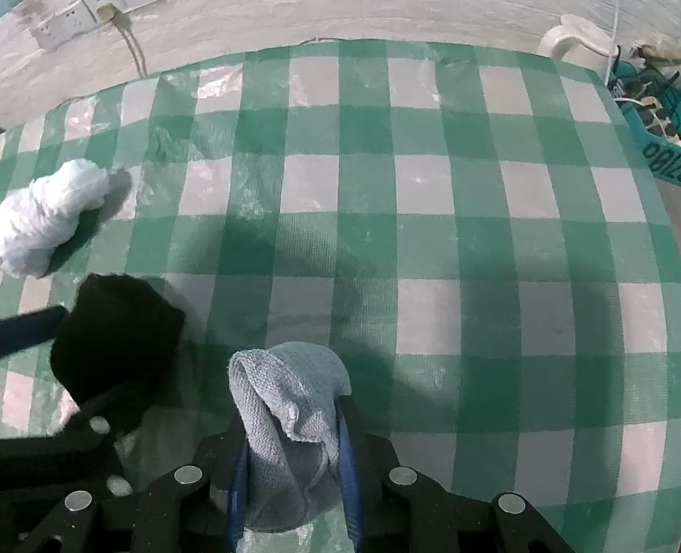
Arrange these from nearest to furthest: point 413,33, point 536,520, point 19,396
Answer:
point 536,520 → point 19,396 → point 413,33

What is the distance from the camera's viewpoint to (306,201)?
0.185 metres

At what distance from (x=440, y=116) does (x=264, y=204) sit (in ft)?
0.370

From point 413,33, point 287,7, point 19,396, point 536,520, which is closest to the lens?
point 536,520

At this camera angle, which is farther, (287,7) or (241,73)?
(287,7)

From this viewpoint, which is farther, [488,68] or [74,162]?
[488,68]

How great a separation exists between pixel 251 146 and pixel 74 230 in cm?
11.9

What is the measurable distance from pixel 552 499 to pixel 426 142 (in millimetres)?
191

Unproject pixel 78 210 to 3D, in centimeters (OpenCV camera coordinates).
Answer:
(-14.8, -4.3, 16.9)

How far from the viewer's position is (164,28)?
583mm

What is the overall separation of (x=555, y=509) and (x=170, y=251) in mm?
234

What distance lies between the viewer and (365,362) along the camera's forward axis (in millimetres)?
158

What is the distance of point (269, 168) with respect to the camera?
0.191 meters

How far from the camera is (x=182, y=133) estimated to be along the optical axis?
0.647ft

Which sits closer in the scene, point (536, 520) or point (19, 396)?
point (536, 520)

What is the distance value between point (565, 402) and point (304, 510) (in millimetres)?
126

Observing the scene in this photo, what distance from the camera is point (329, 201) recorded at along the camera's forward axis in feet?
0.604

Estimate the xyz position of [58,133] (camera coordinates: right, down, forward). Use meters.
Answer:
(-0.212, -0.120, 0.205)

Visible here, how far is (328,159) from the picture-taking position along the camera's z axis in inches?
7.51

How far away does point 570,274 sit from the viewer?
15.8 centimetres

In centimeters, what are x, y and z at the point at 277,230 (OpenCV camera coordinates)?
(-3.1, -2.4, 18.1)

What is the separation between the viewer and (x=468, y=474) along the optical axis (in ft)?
0.444

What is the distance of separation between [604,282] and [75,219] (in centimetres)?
29.7
